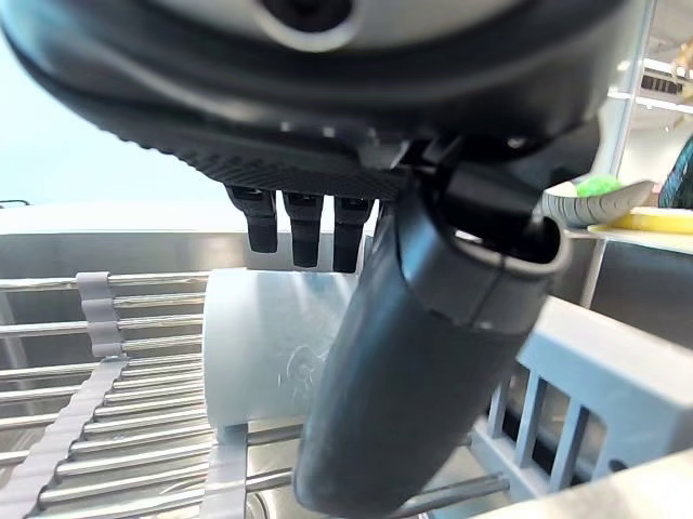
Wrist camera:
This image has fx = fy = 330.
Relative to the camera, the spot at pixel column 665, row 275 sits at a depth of 14.5 inches.
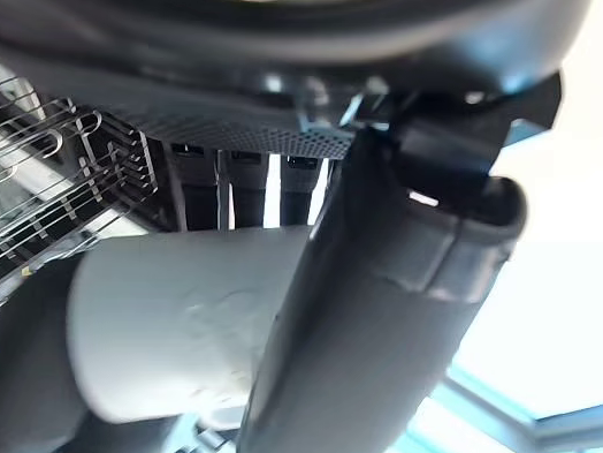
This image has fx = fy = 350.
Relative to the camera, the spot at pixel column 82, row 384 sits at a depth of 4.0 inches.
